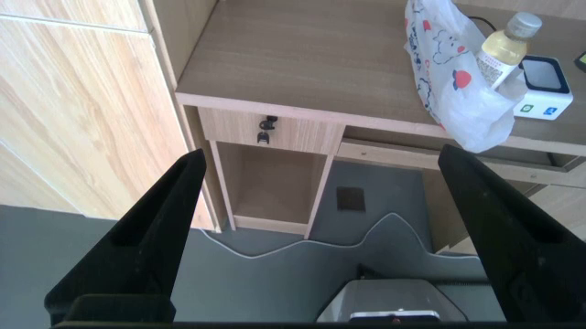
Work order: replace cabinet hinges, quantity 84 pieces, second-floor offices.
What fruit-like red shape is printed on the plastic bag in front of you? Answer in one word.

Strawberry

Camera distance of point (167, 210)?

About 94 mm from the camera.

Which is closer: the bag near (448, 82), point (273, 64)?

It looks like the bag near (448, 82) is nearer.

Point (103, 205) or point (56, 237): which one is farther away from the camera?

Point (56, 237).

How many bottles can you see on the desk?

Just one bottle.

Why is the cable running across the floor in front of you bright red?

The cable on the floor isn't red; it's white.

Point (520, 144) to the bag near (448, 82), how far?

Best guess: 225 mm.

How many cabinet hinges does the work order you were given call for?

The work order calls for 84 cabinet hinges.

